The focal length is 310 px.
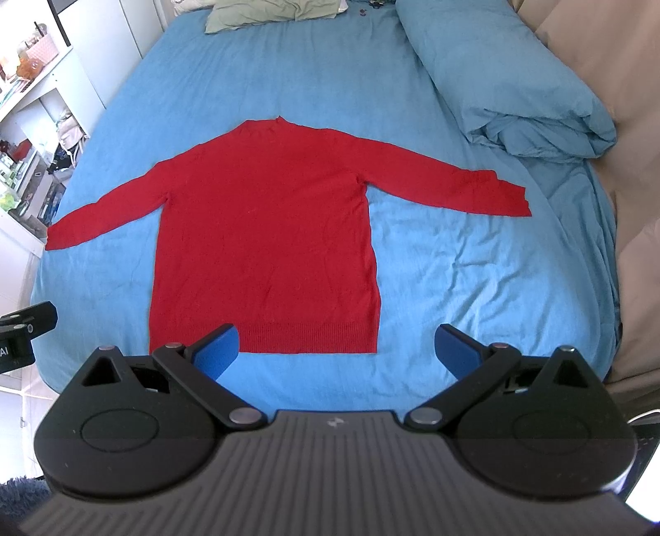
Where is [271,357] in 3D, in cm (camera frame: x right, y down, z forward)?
(-11.2, 15.6, 50.3)

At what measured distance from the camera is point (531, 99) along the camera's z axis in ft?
1.958

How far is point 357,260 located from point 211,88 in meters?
0.834

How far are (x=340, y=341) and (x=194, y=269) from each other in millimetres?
326

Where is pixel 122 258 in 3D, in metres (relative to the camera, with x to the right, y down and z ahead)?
(-0.501, -0.020, 0.586)

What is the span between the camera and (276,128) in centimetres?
76.0

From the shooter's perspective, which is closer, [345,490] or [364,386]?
[345,490]

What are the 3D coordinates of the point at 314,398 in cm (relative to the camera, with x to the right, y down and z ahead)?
(-3.7, 21.9, 47.2)

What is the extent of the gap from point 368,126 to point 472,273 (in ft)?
1.590

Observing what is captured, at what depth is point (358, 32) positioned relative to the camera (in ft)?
3.347

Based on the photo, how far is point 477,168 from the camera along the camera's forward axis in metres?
0.696

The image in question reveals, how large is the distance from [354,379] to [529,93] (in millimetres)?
813

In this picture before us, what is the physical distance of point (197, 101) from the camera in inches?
33.46

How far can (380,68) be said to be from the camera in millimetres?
923

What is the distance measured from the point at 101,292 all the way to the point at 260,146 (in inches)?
21.28

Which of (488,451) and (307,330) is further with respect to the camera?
(307,330)

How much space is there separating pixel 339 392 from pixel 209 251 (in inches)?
14.88

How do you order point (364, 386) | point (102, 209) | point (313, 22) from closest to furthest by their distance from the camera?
point (364, 386) < point (102, 209) < point (313, 22)

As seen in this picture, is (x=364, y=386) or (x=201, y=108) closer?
(x=364, y=386)

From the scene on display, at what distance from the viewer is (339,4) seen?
104.3cm

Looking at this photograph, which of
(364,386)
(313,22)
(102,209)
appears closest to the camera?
(364,386)

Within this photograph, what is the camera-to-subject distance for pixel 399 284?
57.0 cm

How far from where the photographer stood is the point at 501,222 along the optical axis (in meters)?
0.629
